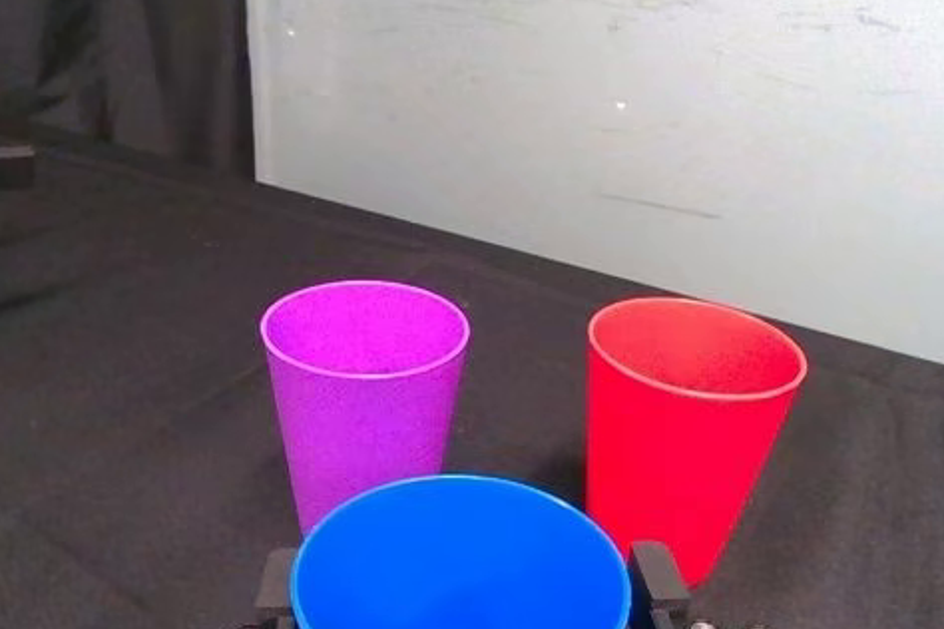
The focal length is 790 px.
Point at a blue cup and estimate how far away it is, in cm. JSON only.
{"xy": [461, 602], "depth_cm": 18.4}
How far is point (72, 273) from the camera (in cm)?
45.7
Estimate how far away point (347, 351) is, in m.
0.275
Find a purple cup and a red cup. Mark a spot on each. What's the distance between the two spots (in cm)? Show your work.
Purple cup: pixel (363, 353), depth ≈ 27.6 cm
Red cup: pixel (700, 369), depth ≈ 27.0 cm
Gap across the image ≈ 11.7 cm
Depth gap = 27.6 - 27.0 = 0.6 cm
Distance = √(gap across the image² + depth gap²) = √(11.7² + 0.6²) = 11.7 cm
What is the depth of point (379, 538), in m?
0.176
